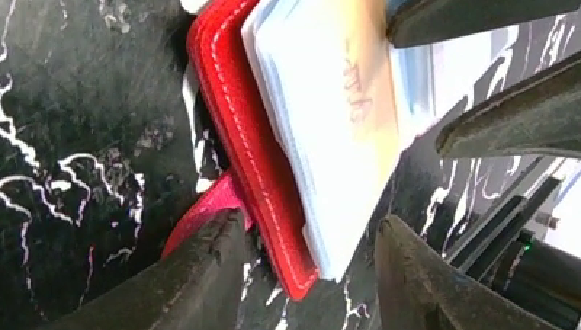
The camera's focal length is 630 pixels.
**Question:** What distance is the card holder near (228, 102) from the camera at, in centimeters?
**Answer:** ~13.4 cm

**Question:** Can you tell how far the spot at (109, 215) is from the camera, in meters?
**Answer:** ~0.127 m

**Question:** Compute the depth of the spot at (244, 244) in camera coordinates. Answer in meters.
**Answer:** ~0.158 m

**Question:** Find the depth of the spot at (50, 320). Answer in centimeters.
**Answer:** ~12.5 cm

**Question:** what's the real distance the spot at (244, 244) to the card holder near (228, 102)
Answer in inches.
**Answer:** ~1.6 in

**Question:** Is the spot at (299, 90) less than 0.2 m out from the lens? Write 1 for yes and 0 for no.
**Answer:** 1

